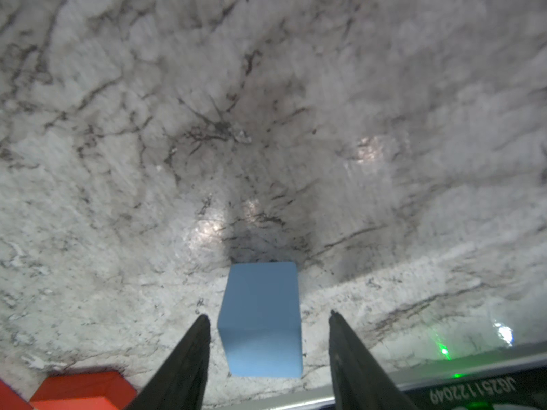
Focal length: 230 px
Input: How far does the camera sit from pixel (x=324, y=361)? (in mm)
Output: 139
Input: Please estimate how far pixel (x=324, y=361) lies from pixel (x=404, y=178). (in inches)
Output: 4.4
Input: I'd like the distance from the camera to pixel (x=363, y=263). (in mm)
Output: 102
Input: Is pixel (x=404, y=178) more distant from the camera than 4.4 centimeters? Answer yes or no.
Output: yes
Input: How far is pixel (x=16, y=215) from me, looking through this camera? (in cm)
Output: 9.7
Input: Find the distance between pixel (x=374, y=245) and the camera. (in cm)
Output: 9.7
